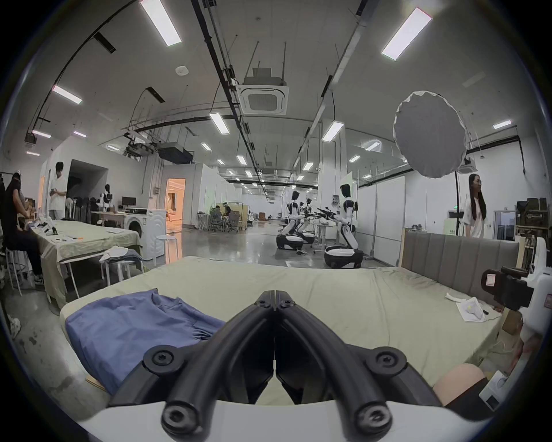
Between pixel x=243, y=195 and pixel x=312, y=116, the one that lies farther from the camera is pixel x=243, y=195.
The distance from the camera to pixel x=390, y=148 is 6.85 metres.
The direct distance between pixel x=299, y=263 and pixel x=312, y=116 works out to 6.12 metres.
The camera sees pixel x=299, y=263 at a depth of 3.15 metres.
Depth comparison of pixel x=358, y=125 and pixel x=379, y=269: the farther is pixel x=358, y=125.
Pixel x=283, y=97 appears at a camera distance of 2.73 metres.
The 3D distance between pixel x=283, y=97 and pixel x=390, y=148 comes to 7.45 metres.
